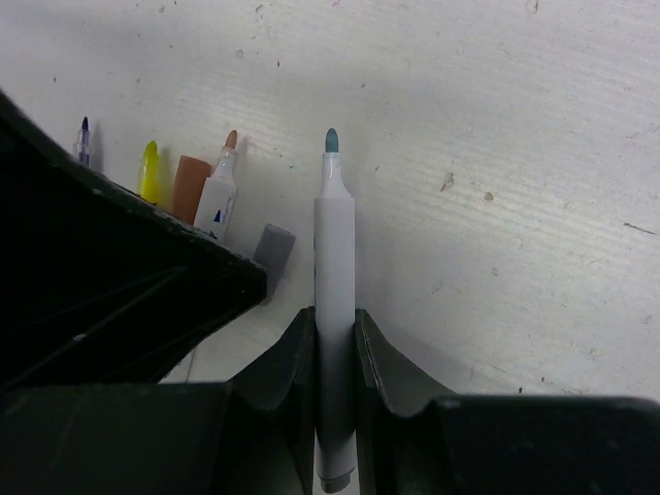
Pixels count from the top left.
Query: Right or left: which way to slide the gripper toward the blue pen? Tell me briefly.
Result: Confirmed: left.
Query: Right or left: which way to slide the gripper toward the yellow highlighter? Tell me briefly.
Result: Confirmed: left.
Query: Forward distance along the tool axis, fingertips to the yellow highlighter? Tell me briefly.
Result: Roughly 45 millimeters.
